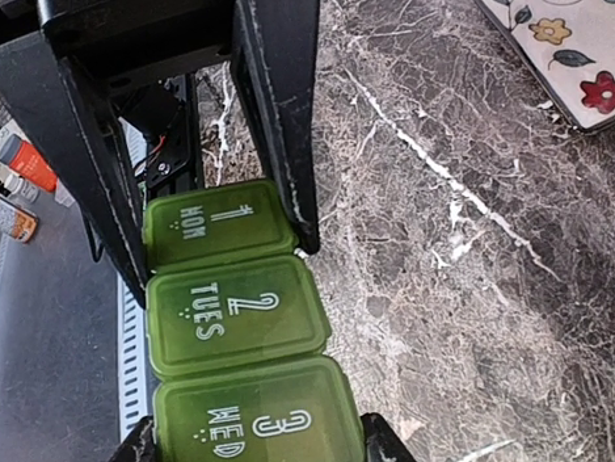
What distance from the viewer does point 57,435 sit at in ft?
1.298

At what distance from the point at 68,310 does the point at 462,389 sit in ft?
1.448

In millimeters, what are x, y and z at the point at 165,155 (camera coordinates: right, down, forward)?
(-164, -87, 499)

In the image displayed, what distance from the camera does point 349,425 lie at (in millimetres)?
83

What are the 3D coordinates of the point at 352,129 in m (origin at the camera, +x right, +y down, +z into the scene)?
(0.039, -0.087, 0.382)

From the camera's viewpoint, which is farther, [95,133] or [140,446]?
[95,133]

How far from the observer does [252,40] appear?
10.0 centimetres

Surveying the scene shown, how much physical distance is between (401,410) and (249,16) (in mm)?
238

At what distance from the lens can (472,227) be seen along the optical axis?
11.35 inches

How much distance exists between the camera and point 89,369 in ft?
1.359

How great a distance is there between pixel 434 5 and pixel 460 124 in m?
0.157

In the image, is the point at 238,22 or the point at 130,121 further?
the point at 130,121

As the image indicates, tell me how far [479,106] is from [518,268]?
0.440 ft

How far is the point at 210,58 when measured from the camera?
14.6 centimetres

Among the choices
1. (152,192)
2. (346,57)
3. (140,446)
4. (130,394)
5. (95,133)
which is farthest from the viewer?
(152,192)

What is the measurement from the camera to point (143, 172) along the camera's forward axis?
1.683ft

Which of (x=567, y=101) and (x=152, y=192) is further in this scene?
(x=152, y=192)

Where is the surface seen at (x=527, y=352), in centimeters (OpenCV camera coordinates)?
(12.9, 7.1, 23.5)

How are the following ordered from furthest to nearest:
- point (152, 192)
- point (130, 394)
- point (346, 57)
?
point (152, 192), point (346, 57), point (130, 394)

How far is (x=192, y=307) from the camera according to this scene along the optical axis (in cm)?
10.1

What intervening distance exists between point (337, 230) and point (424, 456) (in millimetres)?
176

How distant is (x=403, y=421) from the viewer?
254 mm

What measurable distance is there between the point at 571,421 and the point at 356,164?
24.8 cm
